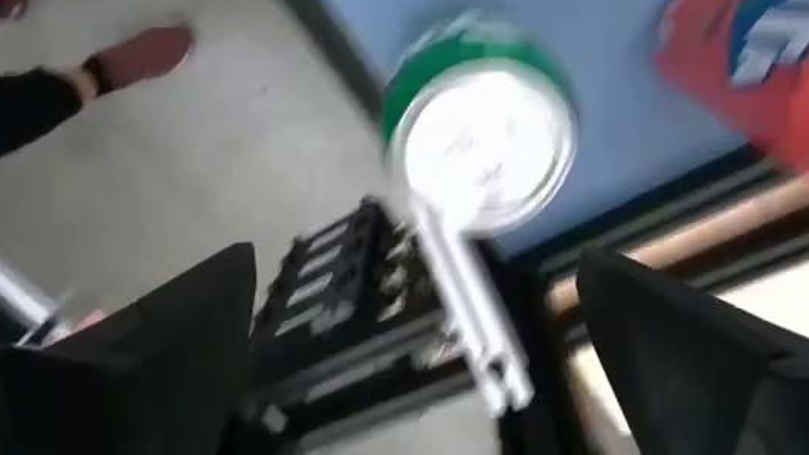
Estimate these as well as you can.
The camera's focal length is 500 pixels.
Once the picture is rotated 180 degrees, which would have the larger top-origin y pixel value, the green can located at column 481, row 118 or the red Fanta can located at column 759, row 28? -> the red Fanta can
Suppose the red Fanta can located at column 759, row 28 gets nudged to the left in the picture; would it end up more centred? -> yes
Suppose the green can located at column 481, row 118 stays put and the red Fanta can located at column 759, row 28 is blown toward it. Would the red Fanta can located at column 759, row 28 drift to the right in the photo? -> no
